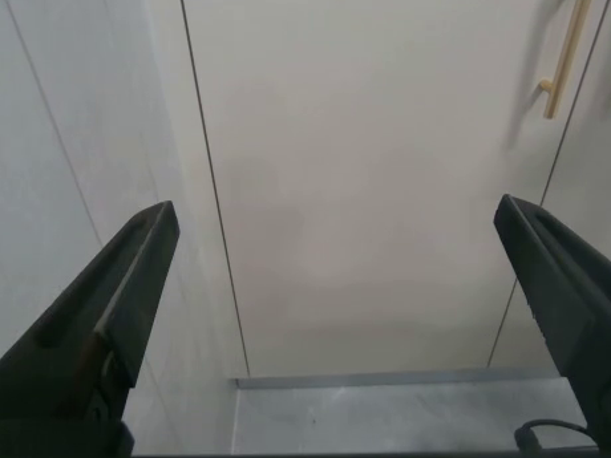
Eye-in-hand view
Query: Which is nearer in depth, the spot at pixel (530,178) or the spot at pixel (64,181)?
Result: The spot at pixel (64,181).
Query: depth from camera for the spot at pixel (351,97)
Report lengths in centimetres. No need to be exact.
Result: About 48 cm.
Query: Tell me how far into the scene the handles located at (566,55) sits, measured from the camera. Report lengths in centimetres. No need to be exact.
Result: About 43 cm.
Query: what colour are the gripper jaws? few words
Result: dark grey, nearly black
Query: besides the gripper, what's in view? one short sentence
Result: There are pale cabinet doors with a gold-toned bar handle, a light wall or panel on the left, a grey floor and a bit of dark cable.
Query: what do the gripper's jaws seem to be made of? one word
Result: Plastic
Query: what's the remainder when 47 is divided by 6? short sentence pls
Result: The remainder is 5.
